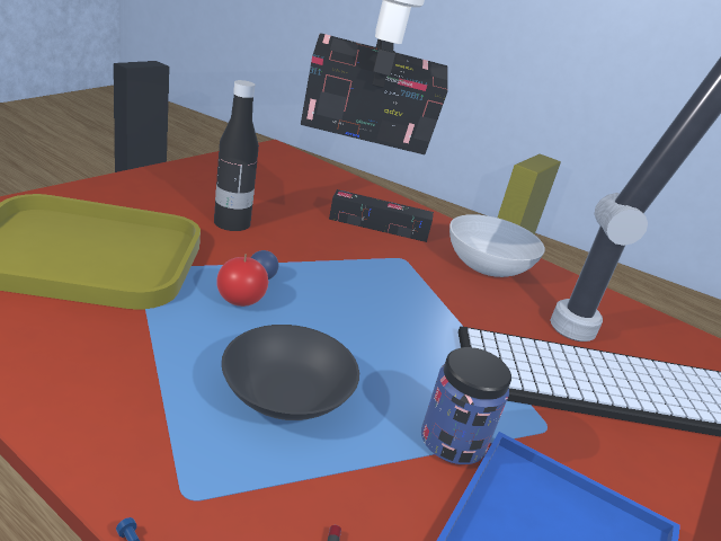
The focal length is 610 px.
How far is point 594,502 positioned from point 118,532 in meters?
0.453

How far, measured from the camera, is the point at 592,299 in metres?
0.873

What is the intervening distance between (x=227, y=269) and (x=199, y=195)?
1.138ft

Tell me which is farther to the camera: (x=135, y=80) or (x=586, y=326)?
(x=135, y=80)

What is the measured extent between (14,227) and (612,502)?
0.846 meters

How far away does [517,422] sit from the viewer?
0.715m

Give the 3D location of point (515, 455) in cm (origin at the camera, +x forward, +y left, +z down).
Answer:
(66.2, -16.7, 20.0)

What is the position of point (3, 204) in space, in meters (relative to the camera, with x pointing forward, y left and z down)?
(0.880, 0.512, -0.095)

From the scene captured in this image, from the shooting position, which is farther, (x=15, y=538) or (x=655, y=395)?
(x=15, y=538)

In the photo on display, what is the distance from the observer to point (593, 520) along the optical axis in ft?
1.983

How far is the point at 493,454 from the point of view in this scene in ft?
2.157

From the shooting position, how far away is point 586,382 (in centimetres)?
77.9

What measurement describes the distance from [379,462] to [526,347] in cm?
30.1

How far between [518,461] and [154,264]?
1.783 ft

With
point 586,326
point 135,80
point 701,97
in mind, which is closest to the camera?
point 701,97

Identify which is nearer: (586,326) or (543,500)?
(543,500)

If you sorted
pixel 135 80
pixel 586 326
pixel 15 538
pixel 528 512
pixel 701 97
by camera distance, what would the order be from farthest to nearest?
pixel 135 80 → pixel 15 538 → pixel 586 326 → pixel 701 97 → pixel 528 512

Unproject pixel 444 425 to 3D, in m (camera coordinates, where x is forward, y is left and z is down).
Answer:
(0.618, -0.085, 0.156)

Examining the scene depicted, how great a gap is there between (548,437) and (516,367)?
107 mm

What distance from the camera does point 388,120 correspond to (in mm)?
751

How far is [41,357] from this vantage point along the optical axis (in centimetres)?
66.4

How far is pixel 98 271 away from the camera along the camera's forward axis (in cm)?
81.9

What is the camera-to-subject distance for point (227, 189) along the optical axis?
958mm
